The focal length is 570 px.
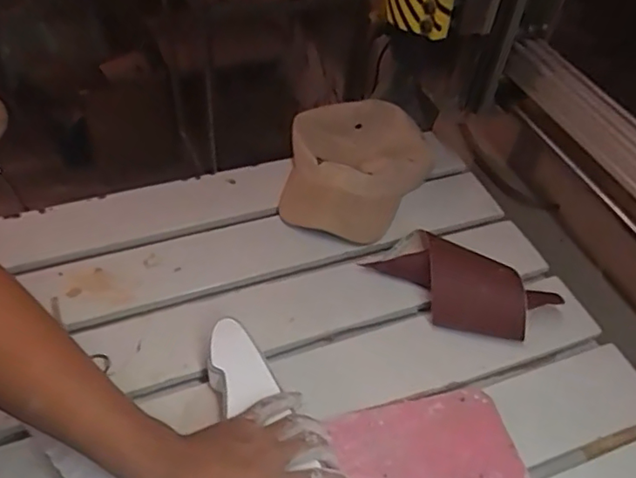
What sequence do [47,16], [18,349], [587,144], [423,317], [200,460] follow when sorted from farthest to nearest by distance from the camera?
[47,16], [423,317], [587,144], [200,460], [18,349]

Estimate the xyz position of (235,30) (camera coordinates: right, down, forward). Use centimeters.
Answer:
(-17.9, -45.1, 122.9)

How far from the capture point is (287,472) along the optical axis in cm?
46.7

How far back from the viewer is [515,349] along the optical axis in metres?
0.635

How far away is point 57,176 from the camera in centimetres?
183.3

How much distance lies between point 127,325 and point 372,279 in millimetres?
289

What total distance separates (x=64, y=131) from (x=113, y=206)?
3.988 feet

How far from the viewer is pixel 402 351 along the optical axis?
2.084 ft

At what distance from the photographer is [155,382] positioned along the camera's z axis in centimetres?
59.7

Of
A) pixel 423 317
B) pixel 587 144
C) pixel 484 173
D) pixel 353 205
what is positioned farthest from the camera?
pixel 484 173

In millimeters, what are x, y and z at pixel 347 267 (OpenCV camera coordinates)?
(36, 35, 701)

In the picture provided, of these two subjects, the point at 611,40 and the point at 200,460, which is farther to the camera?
the point at 611,40

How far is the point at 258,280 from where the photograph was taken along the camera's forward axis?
0.691 meters

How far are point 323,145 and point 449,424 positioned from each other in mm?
441

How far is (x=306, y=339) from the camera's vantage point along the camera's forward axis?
2.101ft

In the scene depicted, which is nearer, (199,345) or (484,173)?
(199,345)

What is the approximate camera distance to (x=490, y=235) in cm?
77.0

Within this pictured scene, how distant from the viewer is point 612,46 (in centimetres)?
108.0

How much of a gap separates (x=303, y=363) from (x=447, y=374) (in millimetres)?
156

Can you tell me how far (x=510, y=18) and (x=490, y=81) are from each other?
0.081m

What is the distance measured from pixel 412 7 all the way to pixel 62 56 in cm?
143.1

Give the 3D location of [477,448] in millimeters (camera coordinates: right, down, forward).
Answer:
(157, 205, 555)

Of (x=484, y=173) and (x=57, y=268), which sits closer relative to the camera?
(x=57, y=268)
